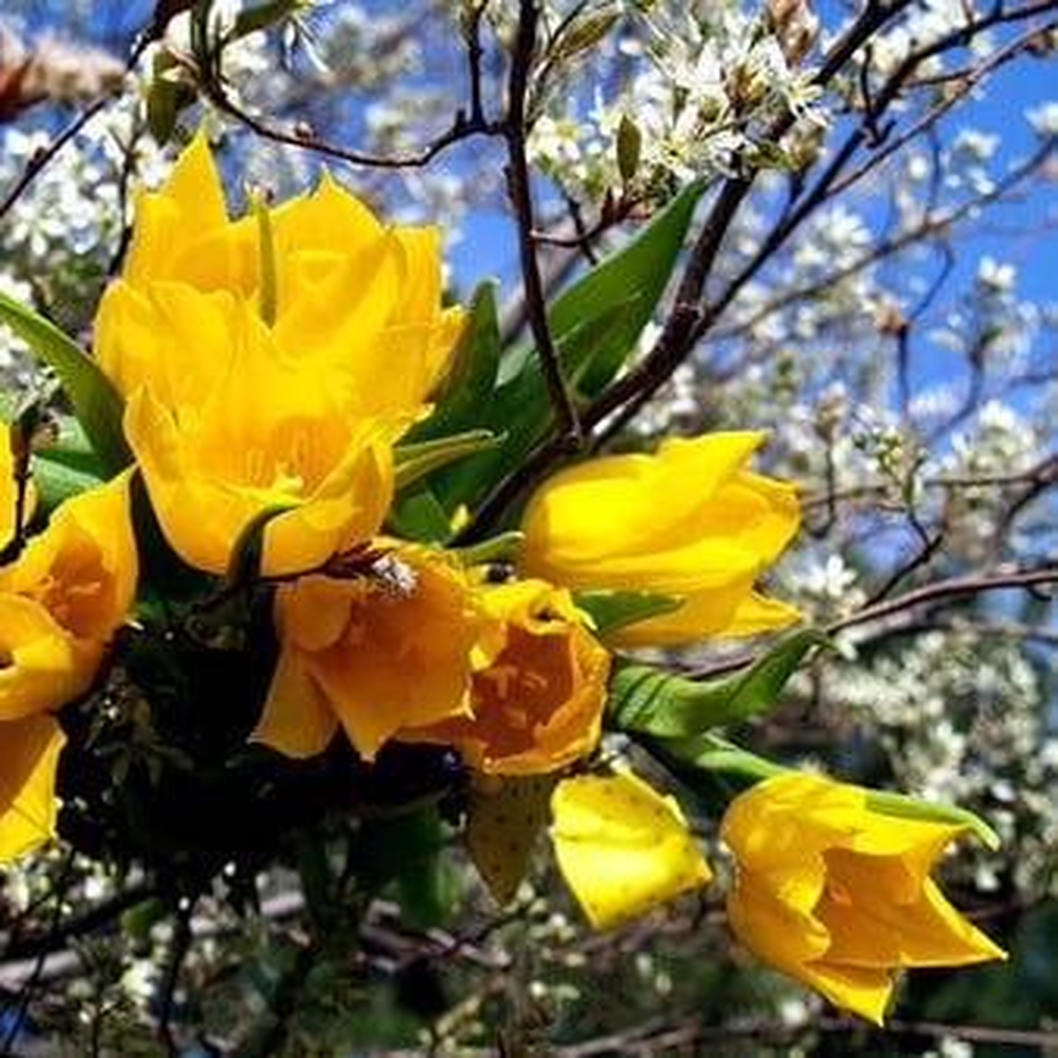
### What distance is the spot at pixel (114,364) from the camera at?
64.4 centimetres.

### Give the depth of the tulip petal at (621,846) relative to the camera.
71.2 centimetres.

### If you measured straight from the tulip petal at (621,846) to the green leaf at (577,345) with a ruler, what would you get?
13.3 centimetres.

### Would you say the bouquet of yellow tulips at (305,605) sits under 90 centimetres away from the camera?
Yes.

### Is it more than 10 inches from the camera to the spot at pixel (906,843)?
Yes.

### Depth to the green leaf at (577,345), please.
69.8 centimetres.

